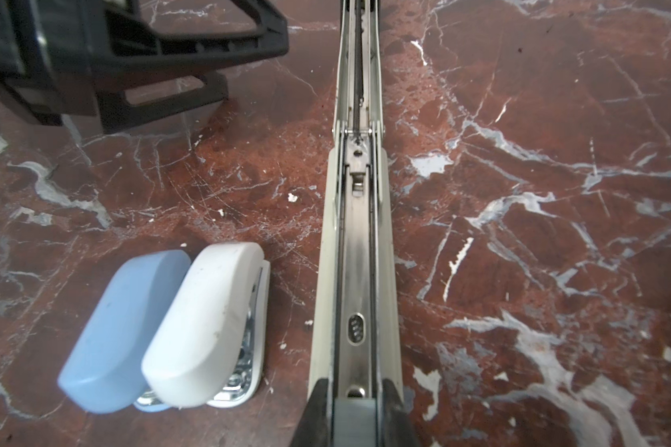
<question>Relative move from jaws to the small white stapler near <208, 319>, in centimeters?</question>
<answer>From the current fingertip position, the small white stapler near <208, 319> is reached by moving 4.8 cm to the left, 2.2 cm up and 1.0 cm forward.</answer>
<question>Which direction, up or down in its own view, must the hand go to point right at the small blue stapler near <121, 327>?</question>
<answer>For pointing at the small blue stapler near <121, 327>, the required shift in the wrist image is up.</answer>
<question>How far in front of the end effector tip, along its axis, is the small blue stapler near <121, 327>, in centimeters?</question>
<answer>In the gripper's forward direction, the gap from the tips to the small blue stapler near <121, 327> measures 1.1 cm.</answer>
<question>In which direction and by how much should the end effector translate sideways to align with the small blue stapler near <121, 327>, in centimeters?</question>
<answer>The arm's lateral step to align the jaws with the small blue stapler near <121, 327> is 8.0 cm to the left.</answer>
